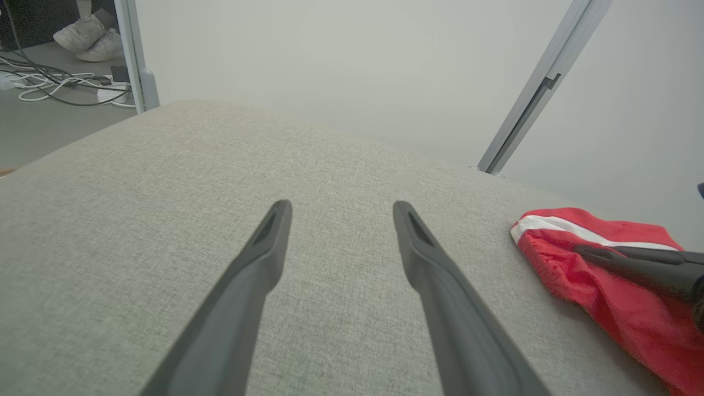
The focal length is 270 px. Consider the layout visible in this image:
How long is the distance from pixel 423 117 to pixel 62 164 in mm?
641

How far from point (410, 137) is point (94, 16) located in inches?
67.82

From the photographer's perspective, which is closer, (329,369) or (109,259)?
(329,369)

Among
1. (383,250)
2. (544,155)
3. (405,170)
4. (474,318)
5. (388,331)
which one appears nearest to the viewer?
(474,318)

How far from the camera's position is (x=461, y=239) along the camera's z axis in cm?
26.4

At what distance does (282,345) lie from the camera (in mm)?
165

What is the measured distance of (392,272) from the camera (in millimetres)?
219

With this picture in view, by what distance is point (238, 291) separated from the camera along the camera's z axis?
67 mm

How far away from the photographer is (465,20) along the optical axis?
0.546 meters

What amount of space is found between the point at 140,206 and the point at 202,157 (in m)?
0.086

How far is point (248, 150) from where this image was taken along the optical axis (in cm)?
32.0

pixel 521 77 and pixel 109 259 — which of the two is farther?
pixel 521 77

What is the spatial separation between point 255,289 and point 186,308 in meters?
0.138

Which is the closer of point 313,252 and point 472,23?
point 313,252

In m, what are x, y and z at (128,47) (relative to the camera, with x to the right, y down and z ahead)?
(-0.645, -0.409, 0.757)

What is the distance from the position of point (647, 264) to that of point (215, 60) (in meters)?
0.870

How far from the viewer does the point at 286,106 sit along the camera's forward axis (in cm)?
73.3

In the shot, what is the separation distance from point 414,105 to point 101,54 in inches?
64.34

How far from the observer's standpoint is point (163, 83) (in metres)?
0.784

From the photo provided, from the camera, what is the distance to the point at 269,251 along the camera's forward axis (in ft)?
0.260

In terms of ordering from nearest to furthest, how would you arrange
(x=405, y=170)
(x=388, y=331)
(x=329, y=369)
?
1. (x=329, y=369)
2. (x=388, y=331)
3. (x=405, y=170)

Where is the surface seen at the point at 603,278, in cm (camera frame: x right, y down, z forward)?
(18.9, 6.7, 19.5)

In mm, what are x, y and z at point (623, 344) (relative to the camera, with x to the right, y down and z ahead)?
(196, 112, 183)
